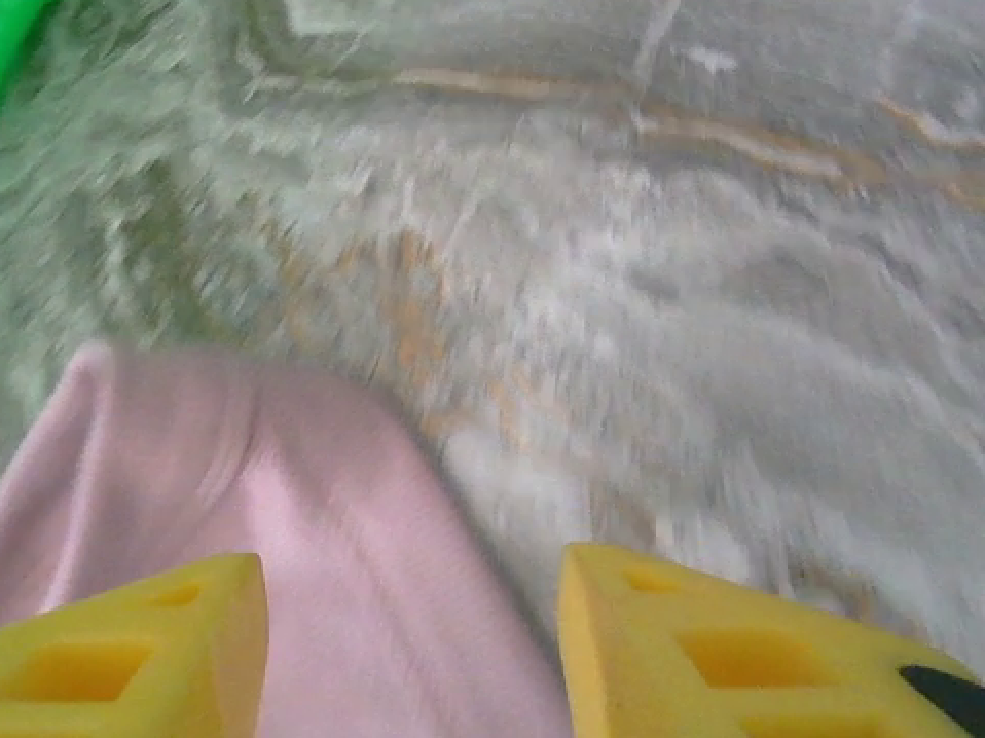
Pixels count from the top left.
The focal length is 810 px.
Is the ribbed pink fabric at column 229, row 457 on the left or right of the gripper as seen in the photo?
Left, as far as I can tell.
Suppose you drive the end effector forward by 10cm. Would you still come up short of the ribbed pink fabric at column 229, row 457? True or false?
False
